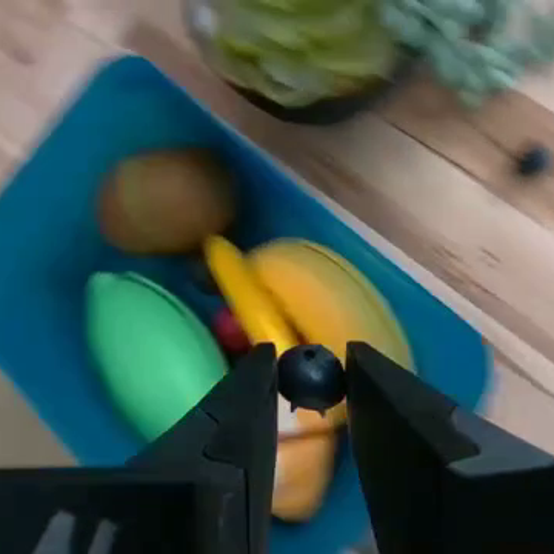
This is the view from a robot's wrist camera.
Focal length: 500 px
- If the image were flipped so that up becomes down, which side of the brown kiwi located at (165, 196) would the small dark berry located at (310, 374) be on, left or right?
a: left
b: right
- b
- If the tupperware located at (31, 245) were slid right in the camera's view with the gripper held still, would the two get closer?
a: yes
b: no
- a
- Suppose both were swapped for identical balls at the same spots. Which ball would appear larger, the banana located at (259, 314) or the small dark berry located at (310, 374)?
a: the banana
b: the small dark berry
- b
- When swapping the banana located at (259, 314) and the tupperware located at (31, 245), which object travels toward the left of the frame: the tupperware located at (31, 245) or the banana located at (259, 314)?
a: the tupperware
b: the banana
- b
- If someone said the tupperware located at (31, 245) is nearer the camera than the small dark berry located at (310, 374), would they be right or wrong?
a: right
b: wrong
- b
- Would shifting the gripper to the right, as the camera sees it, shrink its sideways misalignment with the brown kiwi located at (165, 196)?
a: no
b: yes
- a
